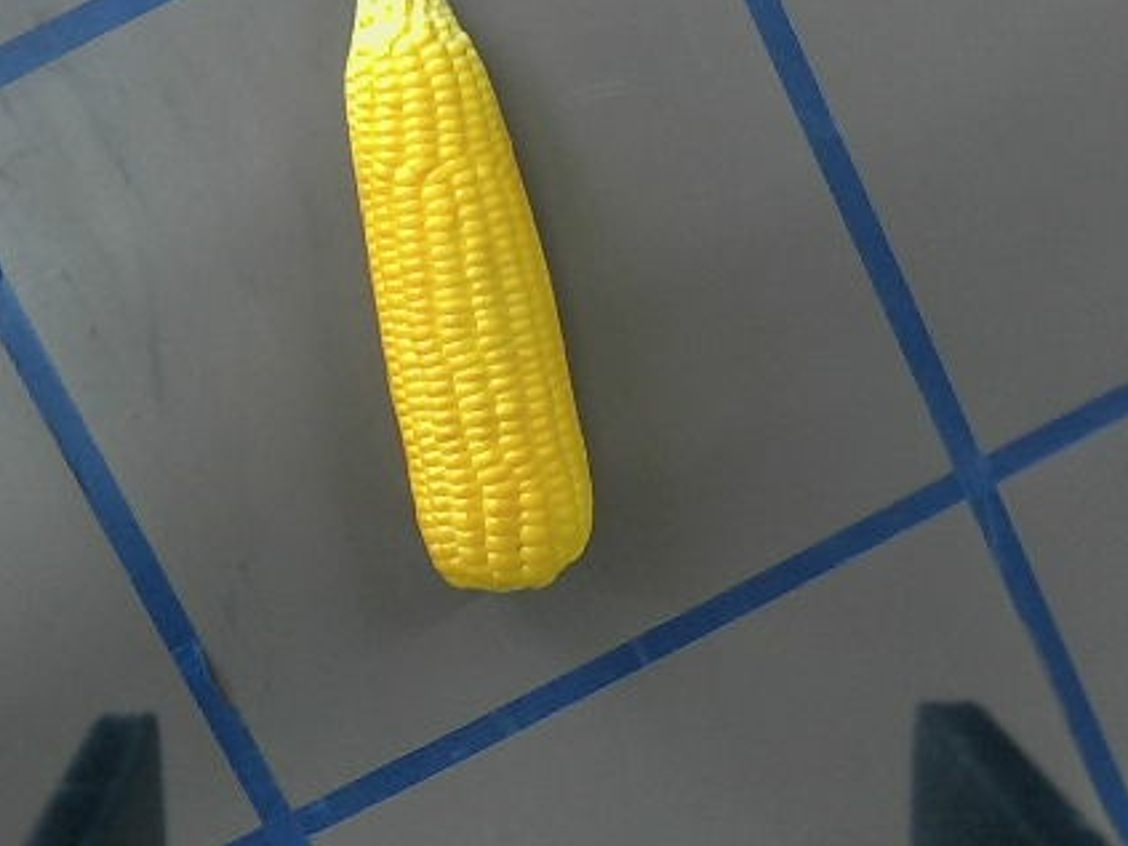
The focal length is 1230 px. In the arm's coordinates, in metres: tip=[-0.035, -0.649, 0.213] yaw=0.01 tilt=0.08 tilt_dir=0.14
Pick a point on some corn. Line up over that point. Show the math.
Corn: at (481, 385)
Where the gripper would land: (426, 453)
Gap right in the picture ≈ 0.014 m
Gap up in the picture ≈ 0.019 m
Picture right, in the arm's axes = (cos(yaw), sin(yaw)) = (cos(0.01), sin(0.01)) = (1.000, 0.010)
Picture up, in the arm's axes = (-sin(yaw), cos(yaw)) = (-0.010, 1.000)
Move = gap right × picture right + gap up × picture up = 0.014 × (1.000, 0.010) + 0.019 × (-0.010, 1.000) = (0.014, 0.019) m
Goal = tip + move = (-0.035, -0.649) + (0.014, 0.019) = (-0.021, -0.630) m
Distance to move = √(0.014² + 0.019²) = 0.024 m
Lined up before the move (within 0.02 m)? 0.024 ≥ 0.02, so no
